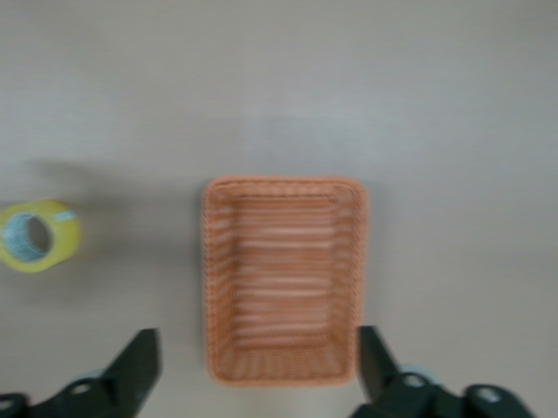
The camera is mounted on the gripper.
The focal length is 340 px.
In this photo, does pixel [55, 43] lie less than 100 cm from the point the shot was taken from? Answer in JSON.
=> {"value": true}
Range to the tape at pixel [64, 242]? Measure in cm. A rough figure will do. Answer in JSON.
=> {"value_cm": 53}
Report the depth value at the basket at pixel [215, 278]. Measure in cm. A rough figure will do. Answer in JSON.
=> {"value_cm": 53}
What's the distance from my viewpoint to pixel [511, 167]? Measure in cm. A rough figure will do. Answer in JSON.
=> {"value_cm": 56}
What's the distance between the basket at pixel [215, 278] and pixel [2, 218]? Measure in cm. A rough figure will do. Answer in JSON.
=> {"value_cm": 34}
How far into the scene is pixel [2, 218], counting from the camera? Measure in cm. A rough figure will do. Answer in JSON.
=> {"value_cm": 51}
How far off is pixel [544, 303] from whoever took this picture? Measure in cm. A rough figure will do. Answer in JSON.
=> {"value_cm": 60}
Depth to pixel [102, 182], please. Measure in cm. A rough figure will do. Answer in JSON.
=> {"value_cm": 55}
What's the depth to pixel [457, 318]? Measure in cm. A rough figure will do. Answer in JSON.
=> {"value_cm": 60}
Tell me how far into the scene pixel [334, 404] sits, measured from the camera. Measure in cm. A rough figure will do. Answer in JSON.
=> {"value_cm": 62}
